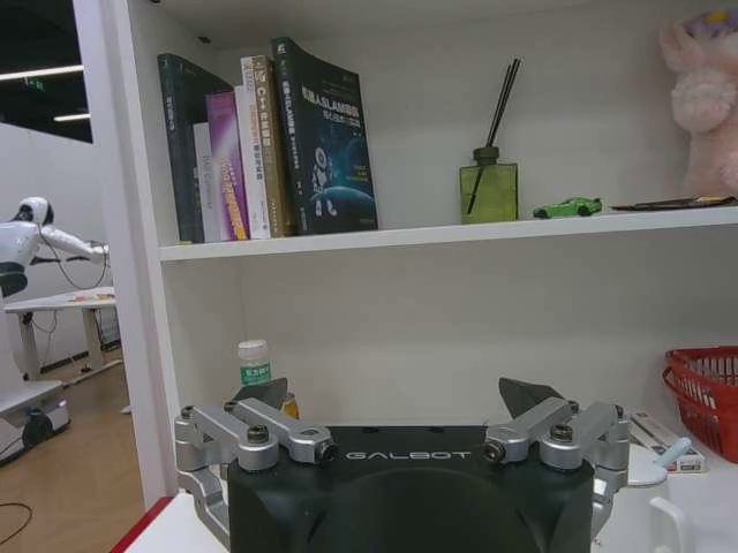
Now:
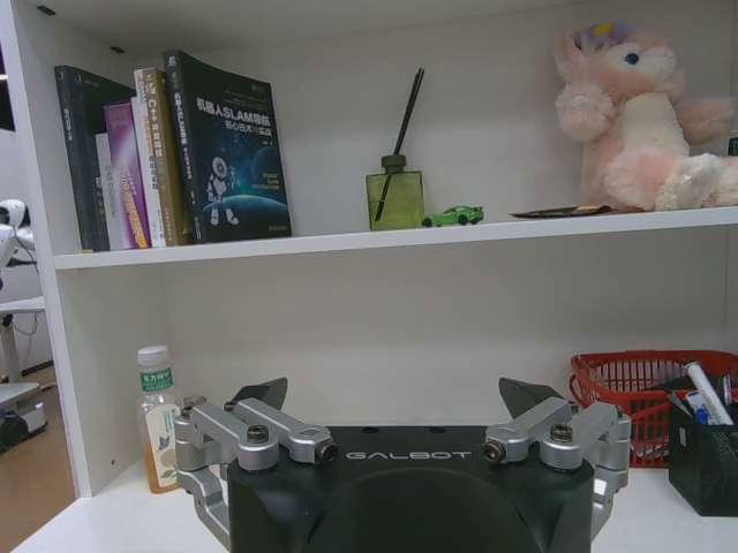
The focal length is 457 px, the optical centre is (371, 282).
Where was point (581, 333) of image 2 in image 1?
[673, 328]
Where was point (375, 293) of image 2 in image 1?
[461, 287]
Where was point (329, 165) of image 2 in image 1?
[416, 157]
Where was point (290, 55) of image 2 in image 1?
[378, 46]
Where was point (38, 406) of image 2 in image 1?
[61, 404]
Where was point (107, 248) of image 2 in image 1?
[202, 239]
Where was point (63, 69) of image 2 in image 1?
[168, 57]
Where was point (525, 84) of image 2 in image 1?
[621, 75]
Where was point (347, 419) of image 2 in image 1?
[428, 416]
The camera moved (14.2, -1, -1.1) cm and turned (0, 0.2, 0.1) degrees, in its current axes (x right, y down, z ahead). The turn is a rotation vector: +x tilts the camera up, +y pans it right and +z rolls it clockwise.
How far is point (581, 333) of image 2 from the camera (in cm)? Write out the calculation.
In image 1: (673, 328)
Lens distortion: small
Corrected for the turn = (673, 328) rotated by (0, -0.2, -0.1) degrees = (671, 327)
Shift in x = 671 - 581 = 90 px
Pixels from centre = 671 - 371 = 300 px
Depth = (focal length * move right - pixels from centre * move ahead) / shift = (457 * 14.2 - 300 * (-1.1)) / 90 = (6489.4 - (-330)) / 90 = 6819.4 / 90 = 75.8 cm
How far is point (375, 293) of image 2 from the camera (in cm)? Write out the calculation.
In image 1: (461, 287)
Lens distortion: small
Corrected for the turn = (461, 287) rotated by (0, -0.2, -0.1) degrees = (459, 287)
Shift in x = 459 - 375 = 84 px
Pixels from centre = 459 - 371 = 88 px
Depth = (focal length * move right - pixels from centre * move ahead) / shift = (457 * 14.2 - 88 * (-1.1)) / 84 = (6489.4 - (-96.8)) / 84 = 6586.2 / 84 = 78.4 cm
